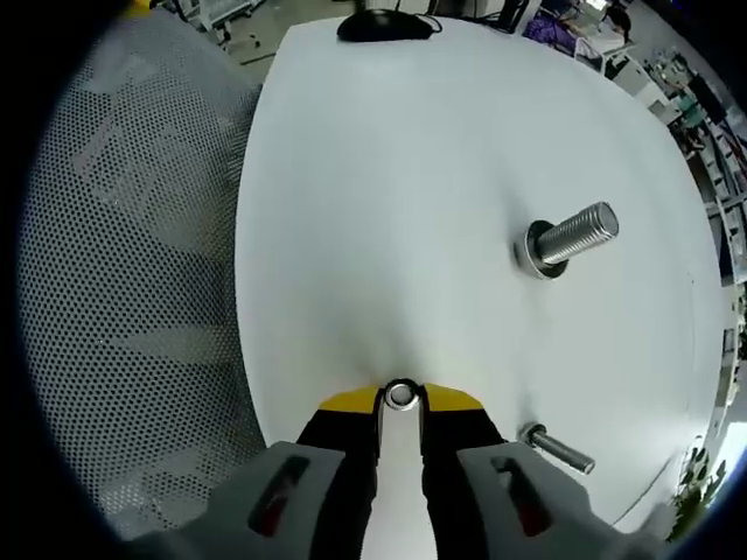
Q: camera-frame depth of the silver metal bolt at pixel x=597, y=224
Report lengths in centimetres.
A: 8.1 centimetres.
